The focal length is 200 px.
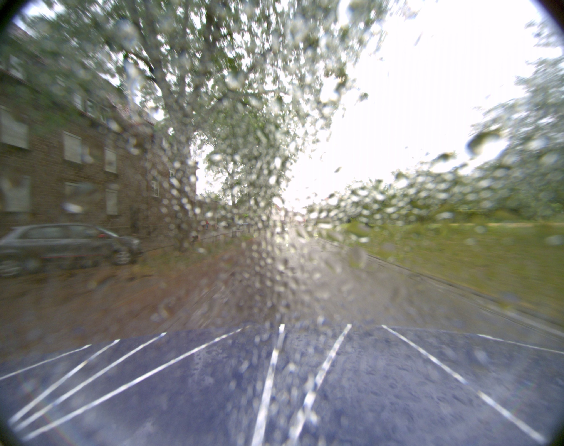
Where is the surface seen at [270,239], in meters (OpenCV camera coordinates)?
(-1.33, 1.47, 20.60)

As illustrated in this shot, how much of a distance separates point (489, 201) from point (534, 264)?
204cm

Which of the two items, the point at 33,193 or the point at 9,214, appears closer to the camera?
the point at 9,214

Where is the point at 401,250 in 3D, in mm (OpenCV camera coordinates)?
(5802, 1251, 9686)

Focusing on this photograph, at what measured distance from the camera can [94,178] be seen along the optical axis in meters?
13.9

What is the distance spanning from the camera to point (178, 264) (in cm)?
724

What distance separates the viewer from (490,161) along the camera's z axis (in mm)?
7934

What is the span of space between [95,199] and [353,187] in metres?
21.8

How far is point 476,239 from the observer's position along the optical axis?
8.31 m

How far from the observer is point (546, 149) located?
5.64 meters

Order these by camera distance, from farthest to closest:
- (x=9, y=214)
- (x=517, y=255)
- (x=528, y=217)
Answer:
(x=528, y=217) → (x=9, y=214) → (x=517, y=255)

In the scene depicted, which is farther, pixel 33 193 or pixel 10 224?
pixel 33 193

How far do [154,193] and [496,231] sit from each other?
87.5ft

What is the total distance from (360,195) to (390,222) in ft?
30.8

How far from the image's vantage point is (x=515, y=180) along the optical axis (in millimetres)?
7292

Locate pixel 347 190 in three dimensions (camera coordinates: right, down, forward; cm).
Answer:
(651, -351, 2012)

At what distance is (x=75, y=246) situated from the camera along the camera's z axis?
248 inches

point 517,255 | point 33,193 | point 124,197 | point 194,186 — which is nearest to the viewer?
point 517,255

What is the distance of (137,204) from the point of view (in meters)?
17.9

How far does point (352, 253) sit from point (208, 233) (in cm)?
2089

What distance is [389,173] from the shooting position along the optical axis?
1499cm

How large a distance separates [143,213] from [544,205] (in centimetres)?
3912

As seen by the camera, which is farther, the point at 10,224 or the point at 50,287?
the point at 10,224
